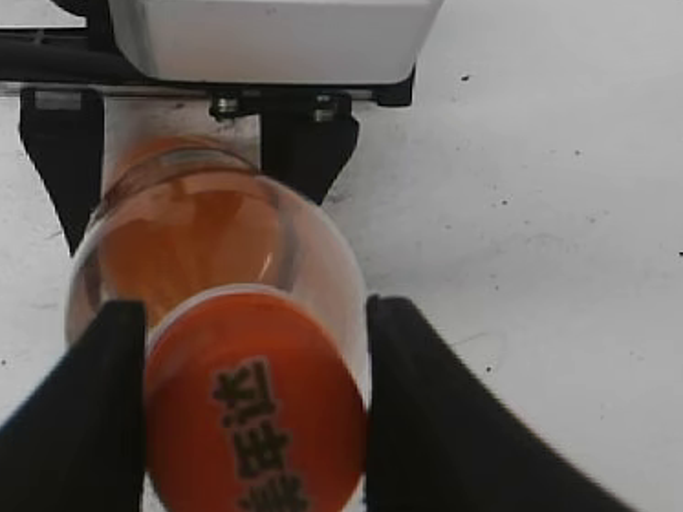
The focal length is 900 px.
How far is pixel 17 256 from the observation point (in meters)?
0.330

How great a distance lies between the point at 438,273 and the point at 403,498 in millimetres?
263

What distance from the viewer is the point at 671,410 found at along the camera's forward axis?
38.0cm

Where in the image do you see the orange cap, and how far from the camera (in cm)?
[255, 416], 10.3 cm

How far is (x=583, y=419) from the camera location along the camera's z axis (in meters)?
0.375

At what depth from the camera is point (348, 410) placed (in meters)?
0.108

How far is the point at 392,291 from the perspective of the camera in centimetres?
35.7

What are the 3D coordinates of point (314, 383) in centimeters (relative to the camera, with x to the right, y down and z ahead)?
(-0.3, 1.5, 10.4)

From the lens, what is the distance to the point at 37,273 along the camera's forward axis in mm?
332

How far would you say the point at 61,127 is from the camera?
25.5 cm

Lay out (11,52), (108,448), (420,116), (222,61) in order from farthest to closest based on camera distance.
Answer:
1. (420,116)
2. (11,52)
3. (222,61)
4. (108,448)

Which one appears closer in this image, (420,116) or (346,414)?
(346,414)

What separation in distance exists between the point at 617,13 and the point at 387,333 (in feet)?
0.950

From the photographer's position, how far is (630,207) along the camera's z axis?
1.209 ft

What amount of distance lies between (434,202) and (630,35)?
0.331 ft

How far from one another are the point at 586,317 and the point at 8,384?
226 millimetres

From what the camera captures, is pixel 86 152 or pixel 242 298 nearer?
pixel 242 298

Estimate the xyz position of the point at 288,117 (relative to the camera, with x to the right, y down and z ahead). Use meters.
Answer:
(-0.016, -0.041, 0.265)
